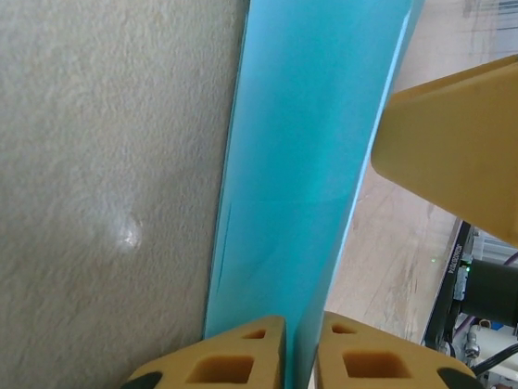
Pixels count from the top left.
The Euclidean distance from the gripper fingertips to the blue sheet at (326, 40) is 7.2 centimeters.
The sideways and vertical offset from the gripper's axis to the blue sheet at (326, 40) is 0.7 centimeters to the right and 6.7 centimeters up.
